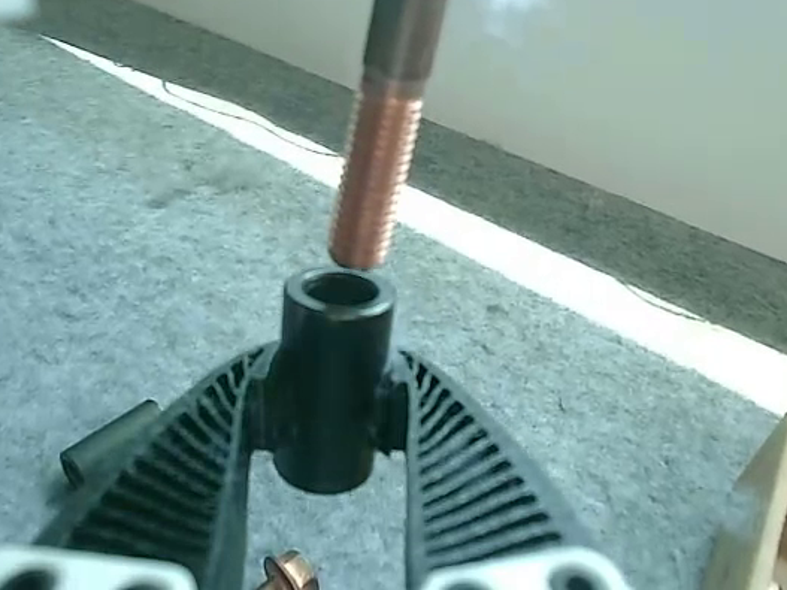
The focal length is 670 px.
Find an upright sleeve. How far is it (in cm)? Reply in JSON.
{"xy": [336, 383], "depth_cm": 10.4}
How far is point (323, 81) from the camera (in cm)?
55.3
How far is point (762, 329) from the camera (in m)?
0.37
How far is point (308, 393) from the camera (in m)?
0.11
